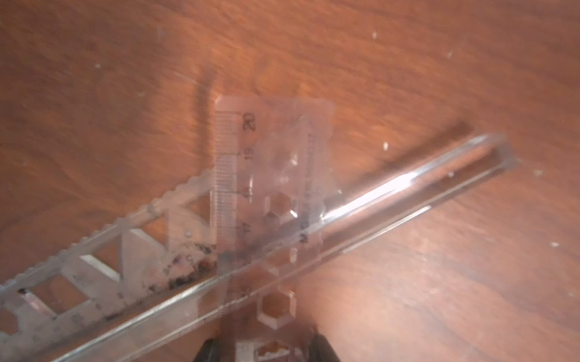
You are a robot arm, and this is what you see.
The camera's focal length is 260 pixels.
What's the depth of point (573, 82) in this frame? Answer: 87 mm
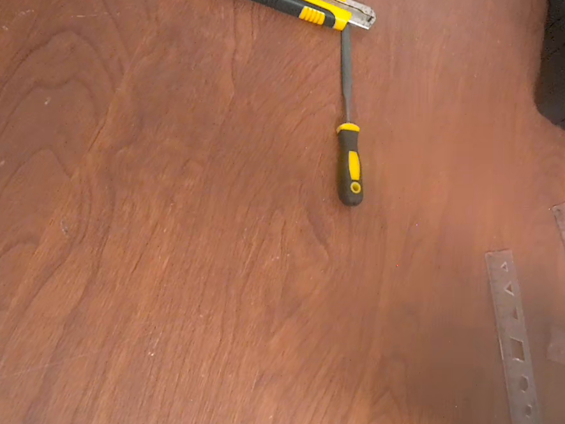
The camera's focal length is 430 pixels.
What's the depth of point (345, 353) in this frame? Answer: 309 mm
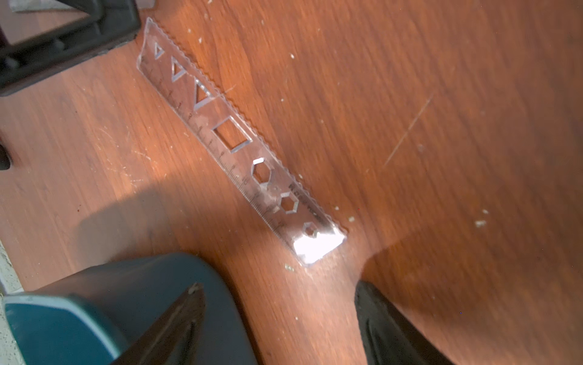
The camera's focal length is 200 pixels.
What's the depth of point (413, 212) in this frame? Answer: 84 mm
